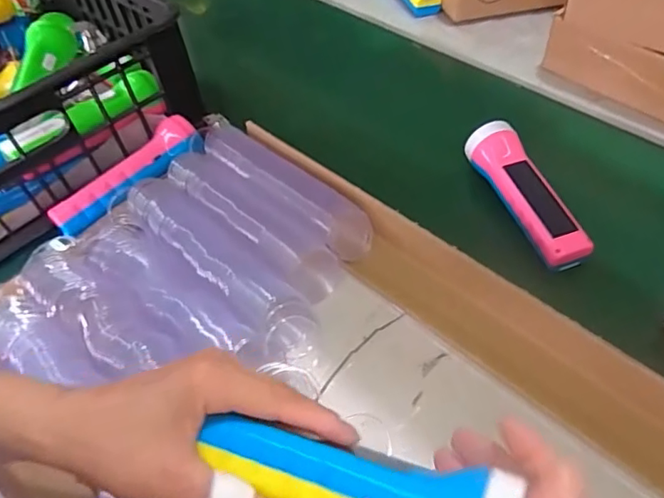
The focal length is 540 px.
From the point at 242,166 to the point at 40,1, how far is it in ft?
1.312

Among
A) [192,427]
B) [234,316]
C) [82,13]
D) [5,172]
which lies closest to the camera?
[192,427]

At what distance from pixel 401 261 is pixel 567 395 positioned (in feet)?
0.548

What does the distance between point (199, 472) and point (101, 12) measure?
0.595m

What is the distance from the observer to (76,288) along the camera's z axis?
463 mm

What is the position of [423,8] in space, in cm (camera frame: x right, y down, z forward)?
(13.3, -34.7, 75.6)

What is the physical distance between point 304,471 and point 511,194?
1.114ft

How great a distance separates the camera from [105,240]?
49.6 cm

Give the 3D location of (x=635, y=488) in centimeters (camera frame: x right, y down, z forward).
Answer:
(20.4, 16.0, 35.1)

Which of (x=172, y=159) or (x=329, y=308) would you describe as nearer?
(x=329, y=308)

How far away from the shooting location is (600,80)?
0.612 metres

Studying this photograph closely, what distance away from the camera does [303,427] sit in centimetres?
26.4

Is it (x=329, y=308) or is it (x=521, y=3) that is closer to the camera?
(x=329, y=308)

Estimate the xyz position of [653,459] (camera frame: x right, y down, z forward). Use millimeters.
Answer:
(221, 144, 357)

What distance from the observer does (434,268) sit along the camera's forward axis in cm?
44.5

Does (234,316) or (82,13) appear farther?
(82,13)

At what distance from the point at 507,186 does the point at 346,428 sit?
317 millimetres

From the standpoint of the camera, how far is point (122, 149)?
576mm

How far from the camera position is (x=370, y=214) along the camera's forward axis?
1.576ft

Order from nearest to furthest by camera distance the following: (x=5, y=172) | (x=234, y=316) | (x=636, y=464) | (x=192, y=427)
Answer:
(x=192, y=427), (x=636, y=464), (x=234, y=316), (x=5, y=172)

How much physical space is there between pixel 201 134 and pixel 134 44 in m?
0.100

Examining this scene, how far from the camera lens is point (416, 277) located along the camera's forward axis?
0.454 meters

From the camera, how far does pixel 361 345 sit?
44.0 centimetres
